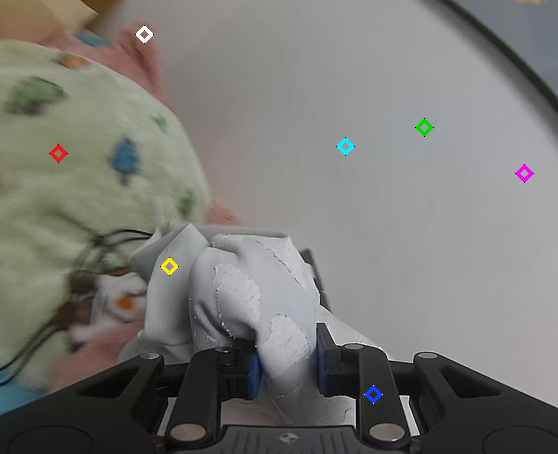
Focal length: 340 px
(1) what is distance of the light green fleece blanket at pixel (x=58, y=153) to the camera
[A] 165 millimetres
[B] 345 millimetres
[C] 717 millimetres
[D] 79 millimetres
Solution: B
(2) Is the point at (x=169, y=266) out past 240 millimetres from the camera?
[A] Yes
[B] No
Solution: B
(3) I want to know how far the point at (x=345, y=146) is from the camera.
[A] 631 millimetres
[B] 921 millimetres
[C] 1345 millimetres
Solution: A
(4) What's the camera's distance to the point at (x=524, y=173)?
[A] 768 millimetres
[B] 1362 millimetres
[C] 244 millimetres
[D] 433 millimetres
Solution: D
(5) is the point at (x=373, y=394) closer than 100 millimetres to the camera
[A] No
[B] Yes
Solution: B
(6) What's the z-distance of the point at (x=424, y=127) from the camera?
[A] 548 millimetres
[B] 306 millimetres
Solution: A
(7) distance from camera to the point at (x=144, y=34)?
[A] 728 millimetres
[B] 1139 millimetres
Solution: A
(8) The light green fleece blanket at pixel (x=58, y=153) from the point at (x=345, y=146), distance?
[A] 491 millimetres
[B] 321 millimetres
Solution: A
